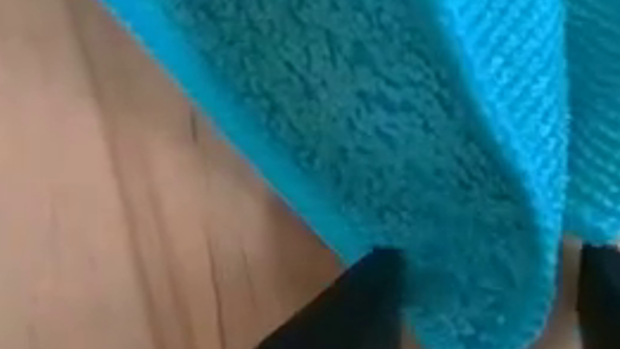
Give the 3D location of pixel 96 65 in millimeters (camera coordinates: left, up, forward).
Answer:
(33, 17, 126)

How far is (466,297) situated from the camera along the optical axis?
0.331ft

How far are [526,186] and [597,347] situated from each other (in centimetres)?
2.2

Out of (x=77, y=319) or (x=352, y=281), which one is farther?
(x=77, y=319)

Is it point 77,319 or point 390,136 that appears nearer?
point 390,136

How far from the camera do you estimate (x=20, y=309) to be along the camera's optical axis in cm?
12.6

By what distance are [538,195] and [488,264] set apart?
0.012m

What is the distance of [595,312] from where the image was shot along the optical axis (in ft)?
0.301

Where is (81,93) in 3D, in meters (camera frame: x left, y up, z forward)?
(0.035, 0.013, 0.127)

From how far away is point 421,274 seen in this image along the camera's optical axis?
104 millimetres

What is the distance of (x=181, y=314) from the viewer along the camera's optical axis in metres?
0.120

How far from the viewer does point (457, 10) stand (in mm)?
92

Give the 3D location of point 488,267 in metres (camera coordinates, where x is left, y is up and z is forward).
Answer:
(-0.024, -0.012, 0.100)

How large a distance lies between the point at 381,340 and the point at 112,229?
0.057 metres

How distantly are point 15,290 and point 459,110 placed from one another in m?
0.075

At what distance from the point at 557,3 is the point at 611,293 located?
0.038 m

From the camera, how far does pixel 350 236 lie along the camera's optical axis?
0.108 metres

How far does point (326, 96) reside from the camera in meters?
0.104

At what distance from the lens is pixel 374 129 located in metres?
0.102
